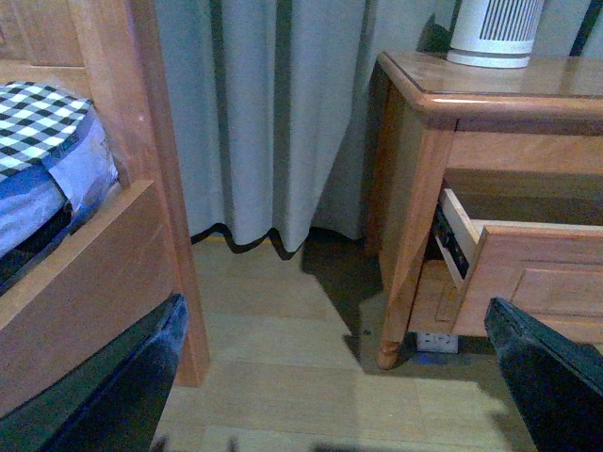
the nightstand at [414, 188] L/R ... right
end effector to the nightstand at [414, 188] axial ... 39.0 cm
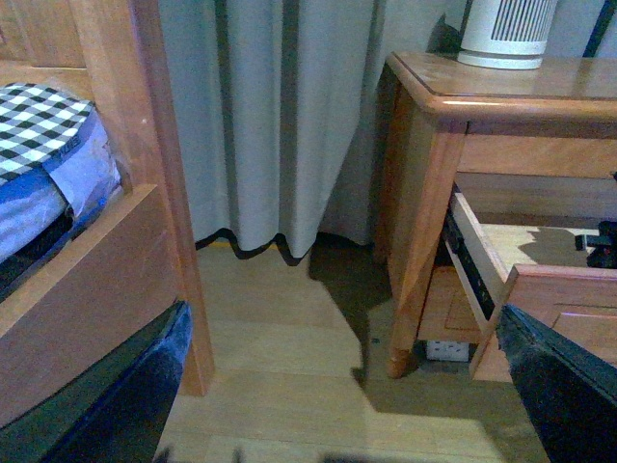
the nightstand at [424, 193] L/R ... right
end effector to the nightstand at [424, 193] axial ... 38.9 cm
